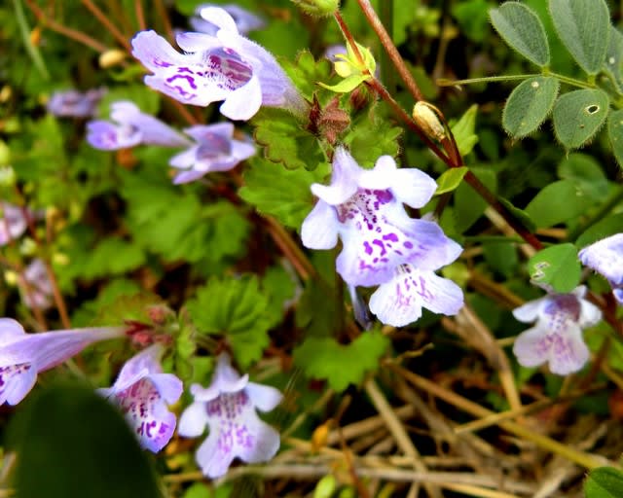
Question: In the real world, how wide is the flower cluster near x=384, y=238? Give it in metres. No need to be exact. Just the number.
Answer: 0.02

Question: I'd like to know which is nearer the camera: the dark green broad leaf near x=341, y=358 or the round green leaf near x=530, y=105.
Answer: round green leaf

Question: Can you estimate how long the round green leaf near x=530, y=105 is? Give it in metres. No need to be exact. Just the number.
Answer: 0.01

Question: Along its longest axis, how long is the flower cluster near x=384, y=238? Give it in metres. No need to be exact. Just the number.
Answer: 0.03

